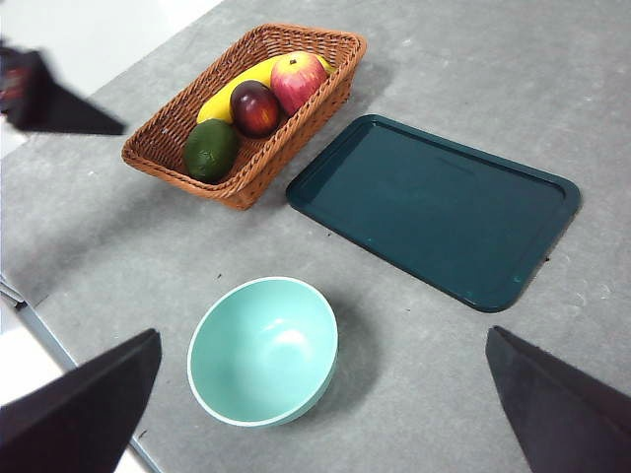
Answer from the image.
How far off are the gripper fingertips from the avocado?
40.7 cm
Fingertips to the dark teal tray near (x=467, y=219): how far?
33.9 cm
